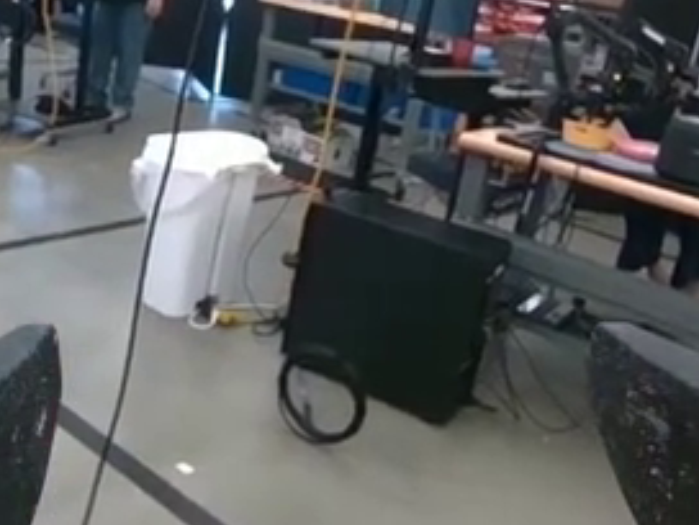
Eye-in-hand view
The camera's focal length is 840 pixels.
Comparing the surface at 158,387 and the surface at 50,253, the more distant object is the surface at 50,253.
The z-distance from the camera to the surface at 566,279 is 8.9 ft.
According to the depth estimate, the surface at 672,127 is 8.0 ft from the camera.
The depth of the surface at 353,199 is 9.0 ft.
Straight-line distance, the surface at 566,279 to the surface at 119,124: 10.9 ft.
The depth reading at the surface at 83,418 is 7.5 ft.
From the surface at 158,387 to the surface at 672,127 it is 5.5 ft.
